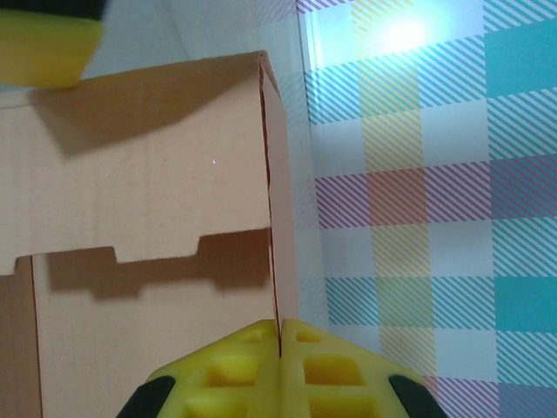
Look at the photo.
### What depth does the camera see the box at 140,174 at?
I'd estimate 7.5 cm.

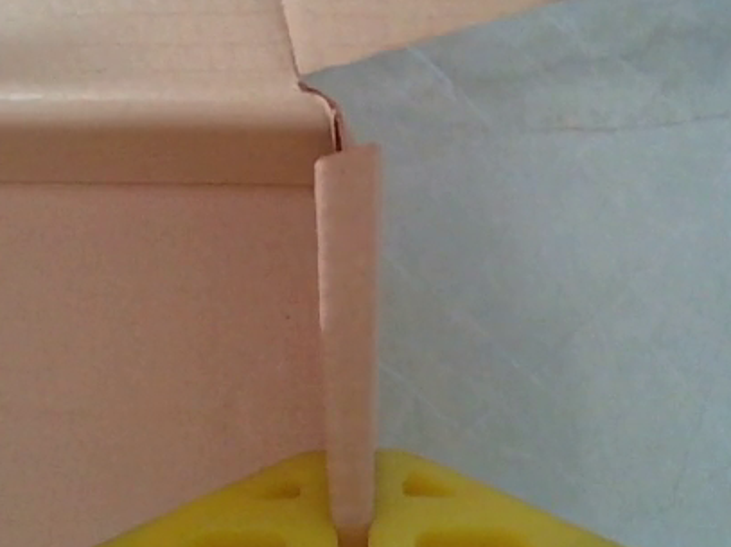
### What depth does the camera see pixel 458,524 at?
I'd estimate 7.3 cm.

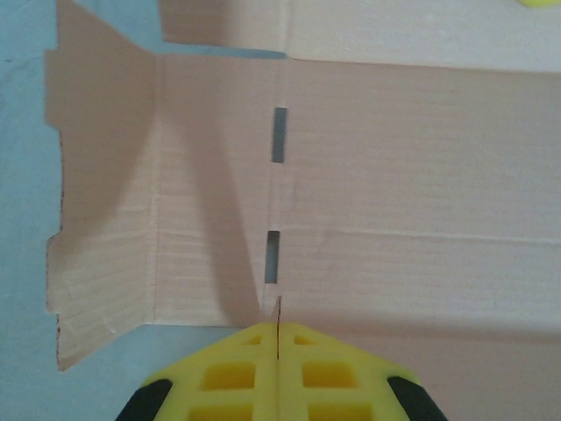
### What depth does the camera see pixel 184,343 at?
I'd estimate 12.4 cm.

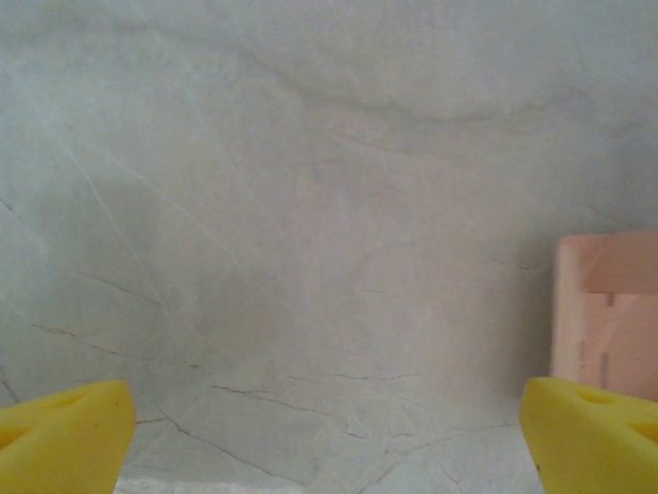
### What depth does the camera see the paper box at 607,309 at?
I'd estimate 21.4 cm.

